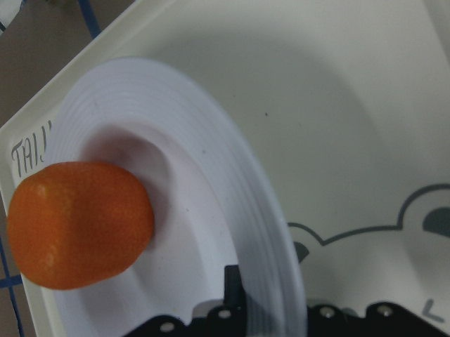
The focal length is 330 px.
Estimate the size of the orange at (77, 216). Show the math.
Physical size ≈ 6.5 cm
Edges: (62, 163), (96, 282)
Size in pixels = √((96 − 62)² + (282 − 163)²) = 124 px
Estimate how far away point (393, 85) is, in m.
0.136
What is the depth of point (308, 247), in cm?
16.2
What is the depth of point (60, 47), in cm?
26.3
